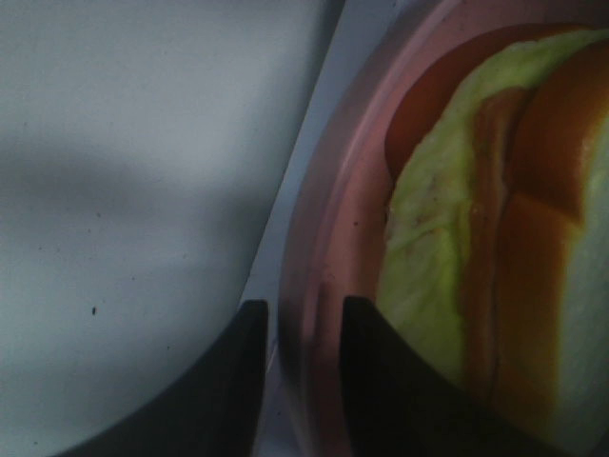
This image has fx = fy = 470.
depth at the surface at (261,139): 18.9 centimetres
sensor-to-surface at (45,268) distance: 15.9 centimetres
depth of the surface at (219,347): 9.1 centimetres
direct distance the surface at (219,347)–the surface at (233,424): 2.1 centimetres
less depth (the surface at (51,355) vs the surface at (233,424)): the surface at (233,424)
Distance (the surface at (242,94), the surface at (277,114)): 1.7 centimetres
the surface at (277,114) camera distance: 19.0 centimetres
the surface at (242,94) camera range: 18.0 centimetres
